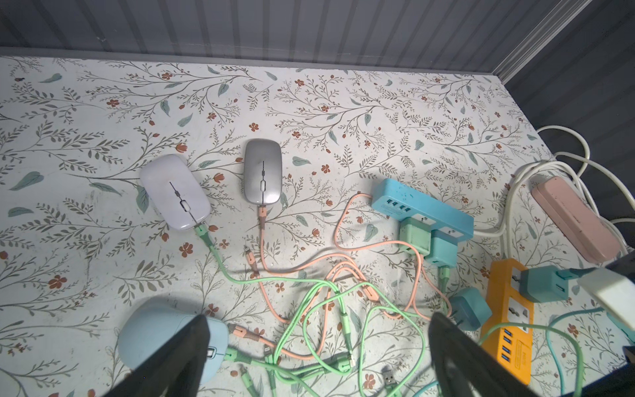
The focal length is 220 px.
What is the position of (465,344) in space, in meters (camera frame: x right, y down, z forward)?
(0.050, 0.046, 0.074)

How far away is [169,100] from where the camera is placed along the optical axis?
370mm

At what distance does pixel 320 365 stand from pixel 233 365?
0.330 feet

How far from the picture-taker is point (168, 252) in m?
0.28

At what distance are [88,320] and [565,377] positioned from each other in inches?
24.92

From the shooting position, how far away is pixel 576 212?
1.438 feet

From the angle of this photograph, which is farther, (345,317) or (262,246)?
(262,246)

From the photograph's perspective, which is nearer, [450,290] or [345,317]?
[345,317]

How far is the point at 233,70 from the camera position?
1.406ft

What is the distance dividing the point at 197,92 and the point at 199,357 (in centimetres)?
41.3

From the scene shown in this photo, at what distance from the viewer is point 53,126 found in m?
0.31

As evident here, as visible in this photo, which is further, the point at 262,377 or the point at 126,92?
the point at 126,92

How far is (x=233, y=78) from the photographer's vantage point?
0.42 metres

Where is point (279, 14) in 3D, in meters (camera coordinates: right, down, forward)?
(-0.072, -0.327, 0.422)

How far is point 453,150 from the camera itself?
1.572 feet

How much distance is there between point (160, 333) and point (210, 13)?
46.7cm

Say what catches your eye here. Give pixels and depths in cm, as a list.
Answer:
- grey mouse (263, 171): 32.8 cm
- light blue mouse (151, 330): 21.9 cm
- orange strip (508, 309): 32.1 cm
- blue power strip (422, 209): 33.2 cm
- white mouse (175, 198): 28.7 cm
- pink strip (577, 216): 43.4 cm

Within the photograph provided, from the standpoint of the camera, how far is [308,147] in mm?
396
